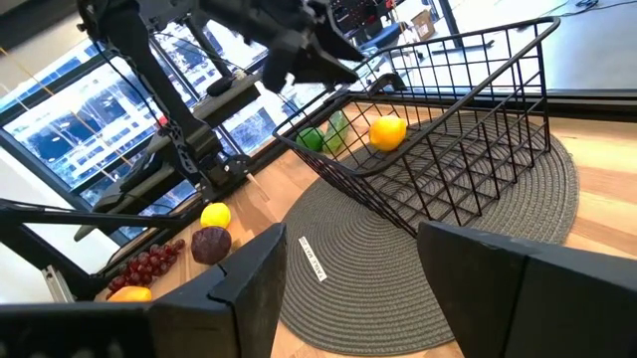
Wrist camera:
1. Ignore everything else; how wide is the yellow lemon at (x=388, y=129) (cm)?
5.4 cm or so.
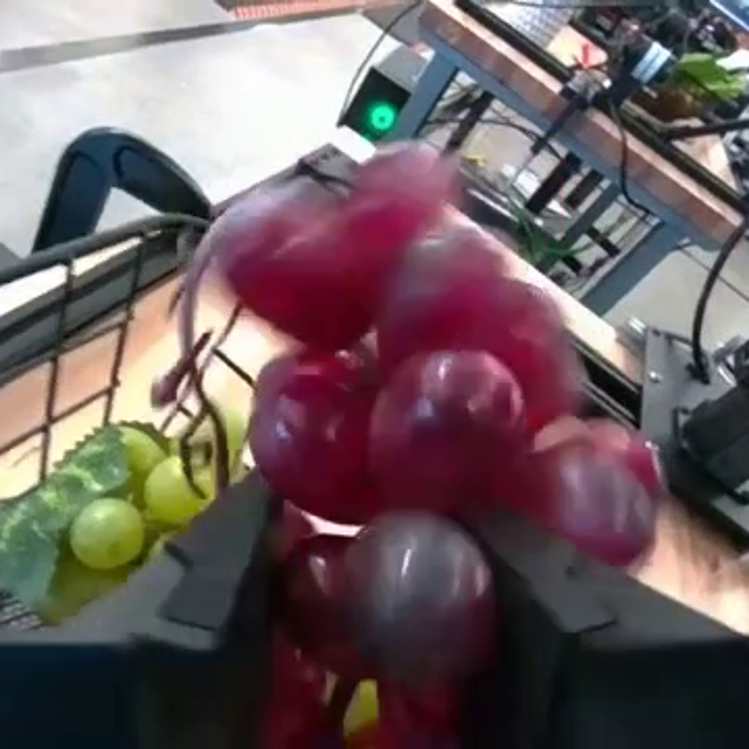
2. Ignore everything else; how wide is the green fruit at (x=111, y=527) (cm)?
1.7 cm or so.
